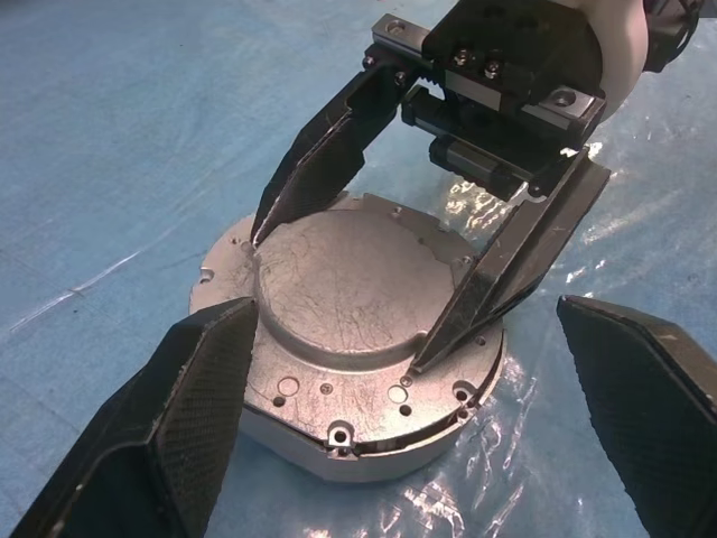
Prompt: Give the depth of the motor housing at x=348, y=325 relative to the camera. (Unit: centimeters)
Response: ~11.7 cm

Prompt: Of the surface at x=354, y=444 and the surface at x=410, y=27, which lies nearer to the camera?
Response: The surface at x=354, y=444

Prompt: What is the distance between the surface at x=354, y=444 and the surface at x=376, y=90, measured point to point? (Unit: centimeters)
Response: ~11.2 cm

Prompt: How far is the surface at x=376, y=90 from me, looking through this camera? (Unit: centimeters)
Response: ~14.9 cm

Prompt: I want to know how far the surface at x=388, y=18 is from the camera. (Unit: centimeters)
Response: ~14.7 cm

